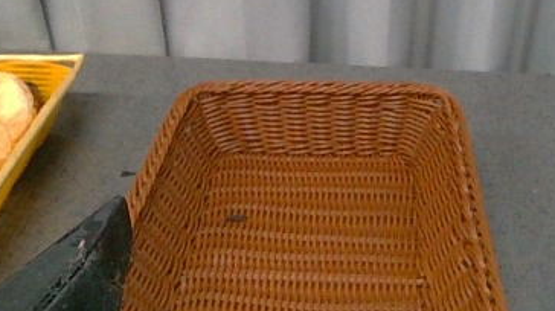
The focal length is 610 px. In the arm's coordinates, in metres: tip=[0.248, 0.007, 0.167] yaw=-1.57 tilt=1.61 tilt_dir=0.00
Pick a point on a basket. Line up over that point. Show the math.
Basket: pixel (313, 288)
Where the gripper would land: below the image
Offset right in the image ≈ -0.020 m
Offset up in the image ≈ 0.221 m
Image right, in the arm's axes = (cos(yaw), sin(yaw)) = (cos(-1.57), sin(-1.57)) = (0.001, -1.000)
Image up, in the arm's axes = (-sin(yaw), cos(yaw)) = (1.000, 0.001)
Move = offset right · image right + offset up · image up = -0.020 · (0.001, -1.000) + 0.221 · (1.000, 0.001) = (0.221, 0.020) m
Goal = tip + move = (0.248, 0.007) + (0.221, 0.020) = (0.469, 0.027) m
Length of the move = √(0.221² + 0.020²) = 0.222 m
Lined up before moving (within 0.02 m)? 0.222 ≥ 0.02, so no
